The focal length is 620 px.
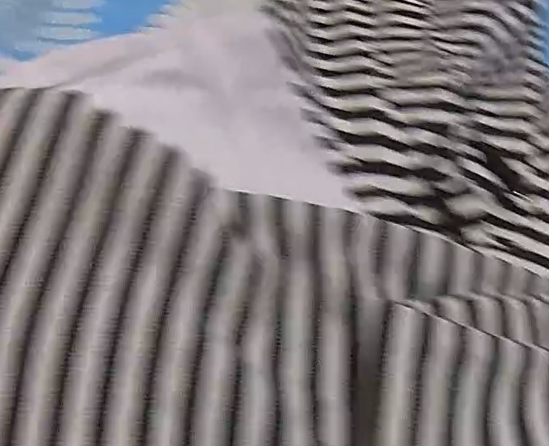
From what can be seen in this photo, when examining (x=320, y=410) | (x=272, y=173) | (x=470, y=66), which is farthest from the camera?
(x=470, y=66)

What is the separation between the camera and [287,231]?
27.4 cm

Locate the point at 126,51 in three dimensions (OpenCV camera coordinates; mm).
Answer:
(-81, -95, 322)

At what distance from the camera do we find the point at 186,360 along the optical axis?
0.745ft

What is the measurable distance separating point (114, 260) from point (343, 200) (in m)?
0.113

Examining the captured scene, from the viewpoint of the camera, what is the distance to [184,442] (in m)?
0.208

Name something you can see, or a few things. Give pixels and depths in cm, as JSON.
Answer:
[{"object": "black-and-white striped garment", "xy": [233, 324], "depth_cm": 24.1}]

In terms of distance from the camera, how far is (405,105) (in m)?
0.336

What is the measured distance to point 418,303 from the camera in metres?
0.266

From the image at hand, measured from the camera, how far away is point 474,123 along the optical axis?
0.348 m

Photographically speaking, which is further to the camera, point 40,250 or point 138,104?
point 138,104

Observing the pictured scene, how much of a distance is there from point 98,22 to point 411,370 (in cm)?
25.7

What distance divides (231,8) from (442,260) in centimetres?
20.8

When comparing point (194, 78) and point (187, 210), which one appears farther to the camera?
point (194, 78)

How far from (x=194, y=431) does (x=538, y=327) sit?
0.175m

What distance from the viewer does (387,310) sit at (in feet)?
0.847

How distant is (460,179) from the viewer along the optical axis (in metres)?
0.316

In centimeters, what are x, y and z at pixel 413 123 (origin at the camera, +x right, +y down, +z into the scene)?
(7.4, -5.6, 32.9)
